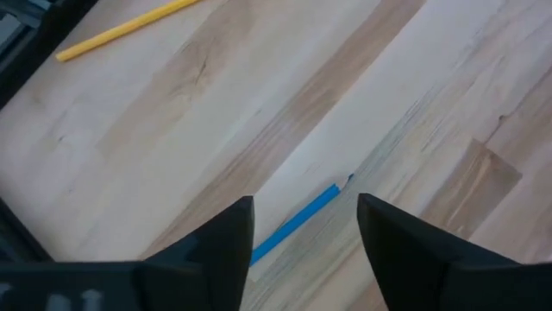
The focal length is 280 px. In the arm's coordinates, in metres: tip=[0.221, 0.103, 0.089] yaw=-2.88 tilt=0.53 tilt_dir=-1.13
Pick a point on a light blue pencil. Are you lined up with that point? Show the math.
Light blue pencil: at (332, 191)
Spot straight below the gripper: (306, 207)
Gap right in the picture ~ 0.019 m
Gap up in the picture ~ 0.012 m
Picture right, in the arm's axes = (cos(yaw), sin(yaw)) = (cos(-2.88), sin(-2.88)) = (-0.966, -0.259)
Picture up, in the arm's axes = (-sin(yaw), cos(yaw)) = (0.259, -0.966)
Move = gap right * picture right + gap up * picture up = 0.019 * (-0.966, -0.259) + 0.012 * (0.259, -0.966) = (-0.015, -0.017) m
New position = tip + move = (0.221, 0.103) + (-0.015, -0.017) = (0.206, 0.086) m
Length of the move = sqrt((-0.015)**2 + (-0.017)**2) = 0.023 m
Lined up (within 0.02 m)? 0.023 >= 0.02, so no
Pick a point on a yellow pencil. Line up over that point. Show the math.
Yellow pencil: at (158, 13)
Spot straight below the gripper: (306, 207)
Gap right in the picture ~ -0.122 m
Gap up in the picture ~ 0.163 m
Picture right, in the arm's axes = (cos(yaw), sin(yaw)) = (cos(-2.88), sin(-2.88)) = (-0.966, -0.259)
Picture up, in the arm's axes = (-sin(yaw), cos(yaw)) = (0.259, -0.966)
Move = gap right * picture right + gap up * picture up = -0.122 * (-0.966, -0.259) + 0.163 * (0.259, -0.966) = (0.160, -0.126) m
New position = tip + move = (0.221, 0.103) + (0.160, -0.126) = (0.381, -0.023) m
Length of the move = sqrt(0.160**2 + (-0.126)**2) = 0.204 m
Lined up before moving (within 0.02 m)? 0.204 >= 0.02, so no
